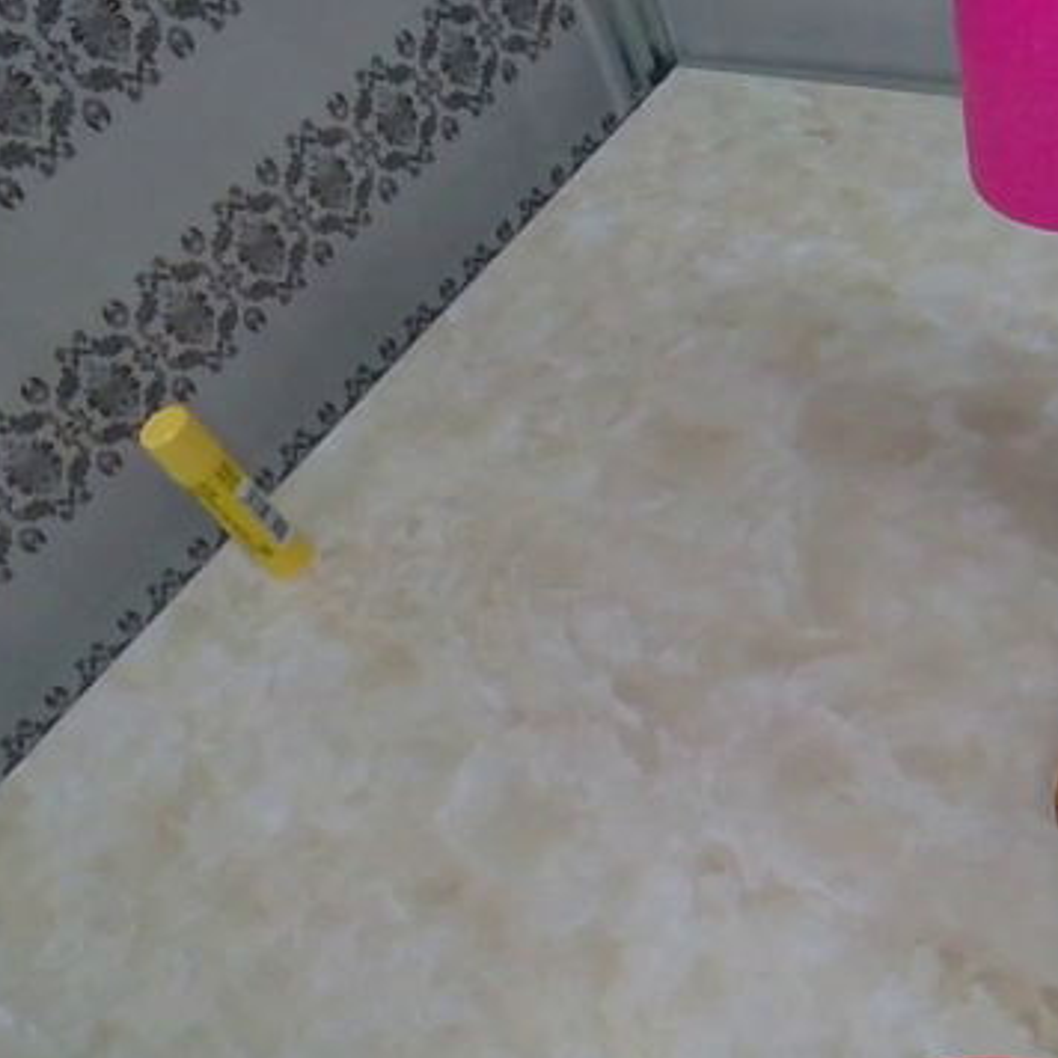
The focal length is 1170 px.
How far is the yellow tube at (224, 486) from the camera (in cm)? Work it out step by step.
Actual span ~ 10.6 cm
Edges: (154, 416), (305, 567)
Span in the image = sqrt((305 - 154)**2 + (567 - 416)**2) = 214 px
Distance = focal length * actual span / span in the image = 1170 * 10.6 / 214 = 58.0 cm
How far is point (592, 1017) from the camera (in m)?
0.425
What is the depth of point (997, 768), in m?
0.425
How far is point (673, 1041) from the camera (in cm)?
41.0
